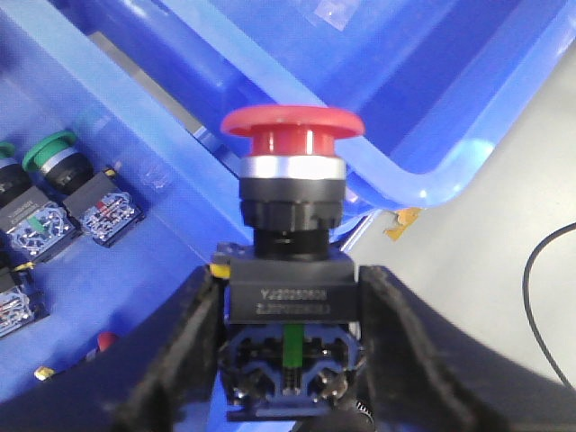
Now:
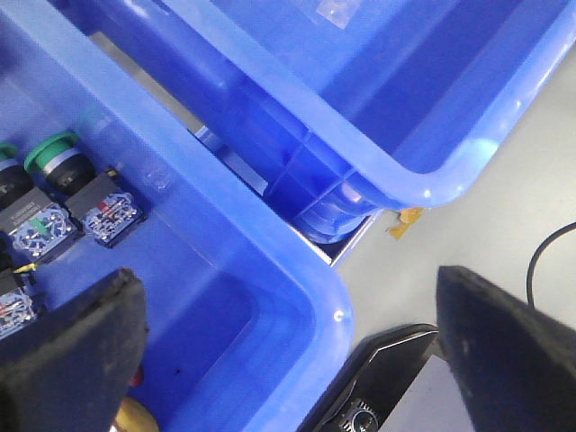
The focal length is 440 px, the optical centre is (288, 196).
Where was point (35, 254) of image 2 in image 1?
[33, 253]
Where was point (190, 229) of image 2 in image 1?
[188, 229]
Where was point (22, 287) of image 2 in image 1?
[20, 286]
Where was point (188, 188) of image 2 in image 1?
[186, 187]
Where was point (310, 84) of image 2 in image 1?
[307, 84]
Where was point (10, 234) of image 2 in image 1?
[8, 232]
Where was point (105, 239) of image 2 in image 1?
[103, 238]
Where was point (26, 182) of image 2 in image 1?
[24, 181]
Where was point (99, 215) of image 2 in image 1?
[97, 214]
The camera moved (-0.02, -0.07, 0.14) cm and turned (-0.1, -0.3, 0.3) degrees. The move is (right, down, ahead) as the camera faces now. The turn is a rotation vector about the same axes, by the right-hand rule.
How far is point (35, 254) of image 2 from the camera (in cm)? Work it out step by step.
Match in image 1: (33, 253)
Lens distortion: small
With the camera's turn undone = (33, 253) rotated by (0.1, 0.3, -0.3) degrees = (36, 253)
Parallax in x = 36 − 35 = 1 px, too small to triangulate
Depth by eye ≈ 27.6 cm
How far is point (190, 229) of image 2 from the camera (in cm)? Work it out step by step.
Match in image 1: (188, 229)
Lens distortion: small
With the camera's turn undone = (188, 229) rotated by (0.1, 0.3, -0.3) degrees = (191, 229)
Parallax in x = 191 − 190 = 1 px, too small to triangulate
Depth by eye ≈ 27.8 cm
